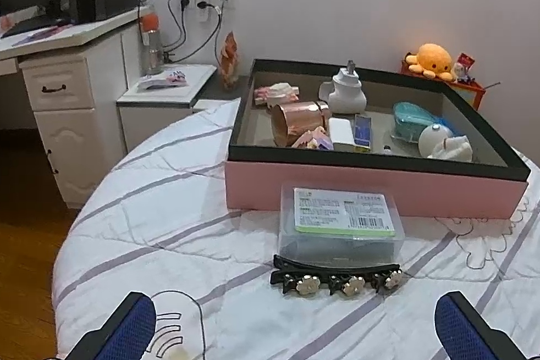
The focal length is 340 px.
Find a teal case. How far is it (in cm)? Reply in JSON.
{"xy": [413, 118], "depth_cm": 36.6}
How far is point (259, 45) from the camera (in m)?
1.337
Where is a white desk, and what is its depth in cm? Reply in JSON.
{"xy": [42, 55], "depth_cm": 82.4}
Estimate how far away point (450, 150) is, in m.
0.305
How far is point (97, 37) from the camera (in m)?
0.910
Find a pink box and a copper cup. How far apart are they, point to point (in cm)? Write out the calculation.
Pink box: pixel (372, 187), depth ~ 27.0 cm
Copper cup: pixel (298, 121), depth ~ 33.4 cm
Gap across the image ~ 9.0 cm
Depth gap = 33.4 - 27.0 = 6.4 cm
Straight-line distance = sqrt(gap across the image**2 + depth gap**2) = sqrt(9.0**2 + 6.4**2) = 11.0 cm
